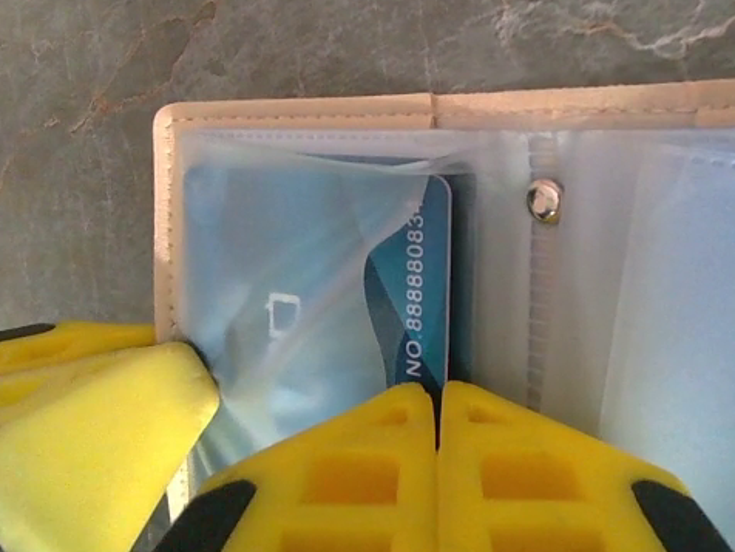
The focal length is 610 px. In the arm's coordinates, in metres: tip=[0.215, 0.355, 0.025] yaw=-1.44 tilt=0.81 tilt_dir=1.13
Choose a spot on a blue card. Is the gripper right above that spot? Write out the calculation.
Blue card: at (413, 286)
Spot straight below the gripper: (474, 400)
Offset right in the image ≈ -0.002 m
Offset up in the image ≈ 0.020 m
Image right, in the arm's axes = (cos(yaw), sin(yaw)) = (cos(-1.44), sin(-1.44)) = (0.130, -0.991)
Image up, in the arm's axes = (-sin(yaw), cos(yaw)) = (0.991, 0.130)
Move = offset right × image right + offset up × image up = -0.002 × (0.130, -0.991) + 0.020 × (0.991, 0.130) = (0.020, 0.005) m
Goal = tip + move = (0.215, 0.355) + (0.020, 0.005) = (0.235, 0.360) m
Distance to move = √(0.020² + 0.005²) = 0.021 m
Lined up (within 0.02 m)? 0.021 ≥ 0.02, so no
